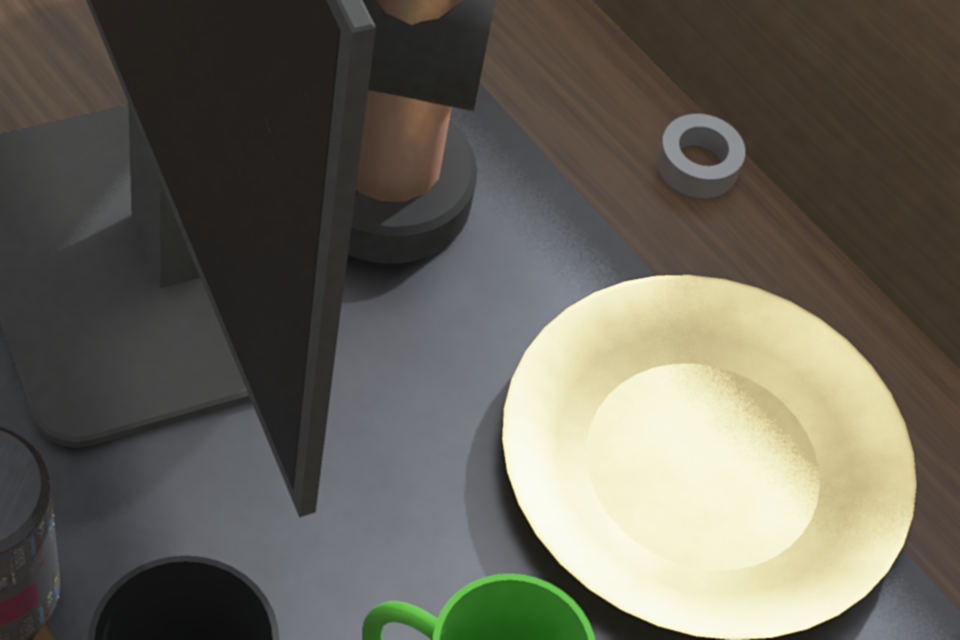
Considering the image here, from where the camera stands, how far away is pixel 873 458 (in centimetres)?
111.0

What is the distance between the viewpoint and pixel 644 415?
112.0cm

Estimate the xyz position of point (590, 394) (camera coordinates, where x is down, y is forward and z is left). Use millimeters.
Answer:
(42, 1120, -63)

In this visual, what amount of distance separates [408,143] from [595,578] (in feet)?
0.867

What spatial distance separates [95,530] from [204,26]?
33.9 cm

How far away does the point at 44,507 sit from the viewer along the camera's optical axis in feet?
3.032

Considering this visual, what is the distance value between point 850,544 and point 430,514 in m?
0.231

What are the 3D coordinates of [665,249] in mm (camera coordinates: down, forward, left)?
(-43, 1195, -113)

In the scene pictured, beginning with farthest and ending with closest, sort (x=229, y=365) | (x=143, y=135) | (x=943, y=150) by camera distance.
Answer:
(x=943, y=150) > (x=229, y=365) > (x=143, y=135)

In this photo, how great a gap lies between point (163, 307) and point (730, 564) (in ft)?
1.142

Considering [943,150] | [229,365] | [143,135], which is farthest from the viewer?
[943,150]

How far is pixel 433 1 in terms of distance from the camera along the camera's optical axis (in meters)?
1.016

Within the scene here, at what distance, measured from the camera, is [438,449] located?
1094 mm

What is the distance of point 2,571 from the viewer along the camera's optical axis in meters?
0.923

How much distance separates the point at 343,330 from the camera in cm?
113.1

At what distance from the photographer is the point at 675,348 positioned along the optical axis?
1.145 metres

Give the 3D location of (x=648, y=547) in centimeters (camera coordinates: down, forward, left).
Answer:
(12.4, 107.1, -9.2)

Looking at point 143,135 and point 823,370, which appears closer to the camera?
point 143,135

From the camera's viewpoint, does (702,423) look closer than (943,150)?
Yes

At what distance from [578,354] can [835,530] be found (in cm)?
17.5

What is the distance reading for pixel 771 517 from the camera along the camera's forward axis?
1.092 m

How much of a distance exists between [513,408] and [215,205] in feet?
0.887
